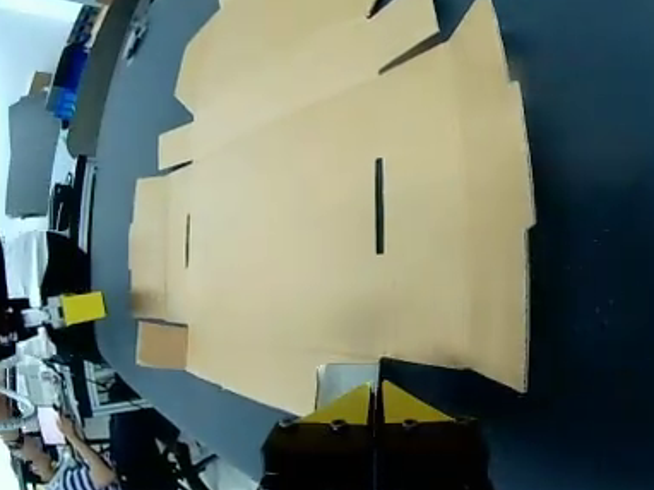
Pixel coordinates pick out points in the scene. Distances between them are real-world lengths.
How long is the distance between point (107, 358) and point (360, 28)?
0.618 m

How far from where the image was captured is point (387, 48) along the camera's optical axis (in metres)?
0.164

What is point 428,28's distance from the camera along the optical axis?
0.138 meters

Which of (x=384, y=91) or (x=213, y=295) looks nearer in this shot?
(x=384, y=91)

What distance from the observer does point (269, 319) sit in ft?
0.695

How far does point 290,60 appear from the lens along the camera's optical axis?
0.719ft

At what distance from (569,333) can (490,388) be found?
0.125 feet

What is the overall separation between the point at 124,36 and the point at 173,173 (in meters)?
1.962

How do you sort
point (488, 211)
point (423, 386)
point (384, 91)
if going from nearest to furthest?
point (488, 211) → point (423, 386) → point (384, 91)

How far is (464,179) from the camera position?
0.132 meters

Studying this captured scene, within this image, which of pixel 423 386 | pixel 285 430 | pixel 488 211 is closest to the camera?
pixel 285 430

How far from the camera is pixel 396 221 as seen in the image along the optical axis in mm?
155

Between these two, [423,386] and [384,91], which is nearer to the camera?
[423,386]

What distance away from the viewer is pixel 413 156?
15.1 cm

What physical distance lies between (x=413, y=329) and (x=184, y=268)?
0.220 m

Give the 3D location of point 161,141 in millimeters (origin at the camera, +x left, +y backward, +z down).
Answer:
(167, -323, -102)

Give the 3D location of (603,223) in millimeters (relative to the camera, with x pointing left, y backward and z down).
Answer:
(-95, -98, -9)

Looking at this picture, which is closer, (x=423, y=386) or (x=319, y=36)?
(x=423, y=386)

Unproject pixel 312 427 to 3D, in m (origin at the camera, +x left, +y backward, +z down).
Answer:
(0.005, -0.080, 0.044)

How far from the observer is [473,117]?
12.0 cm

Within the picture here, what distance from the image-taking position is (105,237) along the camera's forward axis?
52.8 cm

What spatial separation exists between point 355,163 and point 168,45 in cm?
42.2

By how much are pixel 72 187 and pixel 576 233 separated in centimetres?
146.1
